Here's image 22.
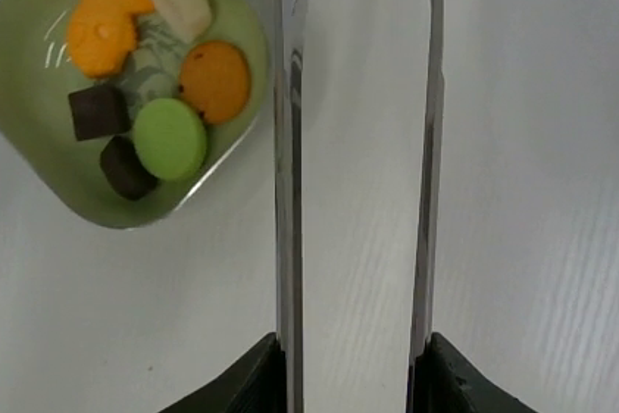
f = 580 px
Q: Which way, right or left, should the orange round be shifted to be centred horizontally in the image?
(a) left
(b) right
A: (b) right
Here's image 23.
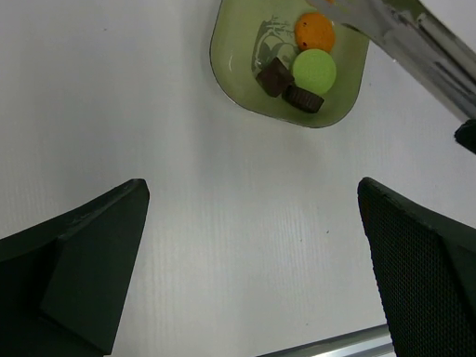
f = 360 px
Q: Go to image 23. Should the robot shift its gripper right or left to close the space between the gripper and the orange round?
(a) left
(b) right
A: (b) right
